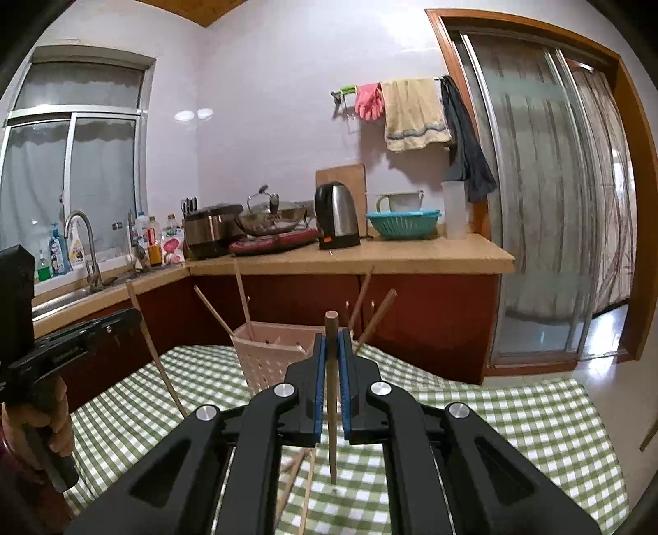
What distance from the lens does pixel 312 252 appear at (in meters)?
0.83

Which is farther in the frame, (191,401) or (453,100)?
(453,100)

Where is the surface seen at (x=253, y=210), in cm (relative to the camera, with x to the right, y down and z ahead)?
(-30.2, -25.9, 92.5)

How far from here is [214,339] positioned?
3.258ft

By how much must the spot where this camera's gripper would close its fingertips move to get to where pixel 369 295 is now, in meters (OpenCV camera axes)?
(0.103, 0.011, 0.539)

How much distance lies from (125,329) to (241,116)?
1.59 metres

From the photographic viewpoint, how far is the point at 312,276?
71.9 cm

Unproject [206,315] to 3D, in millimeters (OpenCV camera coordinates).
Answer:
(-532, 159, 976)

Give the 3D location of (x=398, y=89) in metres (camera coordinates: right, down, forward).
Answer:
(0.298, -0.831, 0.854)

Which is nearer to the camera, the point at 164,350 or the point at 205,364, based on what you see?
the point at 205,364

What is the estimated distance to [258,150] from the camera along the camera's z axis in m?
1.30

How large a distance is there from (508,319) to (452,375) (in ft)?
3.05

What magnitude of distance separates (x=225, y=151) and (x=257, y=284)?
3.658 feet

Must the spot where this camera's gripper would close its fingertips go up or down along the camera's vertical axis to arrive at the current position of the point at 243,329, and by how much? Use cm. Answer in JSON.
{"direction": "down", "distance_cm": 4.9}

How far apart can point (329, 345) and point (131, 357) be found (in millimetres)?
923

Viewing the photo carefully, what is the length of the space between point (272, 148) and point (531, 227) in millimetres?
1533

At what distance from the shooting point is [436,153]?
0.97 m

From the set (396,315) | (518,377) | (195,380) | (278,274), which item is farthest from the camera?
(518,377)

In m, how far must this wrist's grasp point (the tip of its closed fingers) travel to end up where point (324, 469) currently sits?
0.25

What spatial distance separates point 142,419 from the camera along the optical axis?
0.33m

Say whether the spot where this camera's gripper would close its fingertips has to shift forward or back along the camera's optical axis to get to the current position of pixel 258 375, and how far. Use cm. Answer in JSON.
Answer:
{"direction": "forward", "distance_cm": 23.4}

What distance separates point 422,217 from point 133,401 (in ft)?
3.26

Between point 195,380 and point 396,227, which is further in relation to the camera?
point 396,227

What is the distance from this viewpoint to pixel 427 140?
2.862ft

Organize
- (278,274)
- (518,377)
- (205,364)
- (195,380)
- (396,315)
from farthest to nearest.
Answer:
(518,377), (278,274), (396,315), (205,364), (195,380)

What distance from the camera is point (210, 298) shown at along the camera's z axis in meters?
0.93

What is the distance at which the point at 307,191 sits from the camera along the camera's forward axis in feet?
4.11
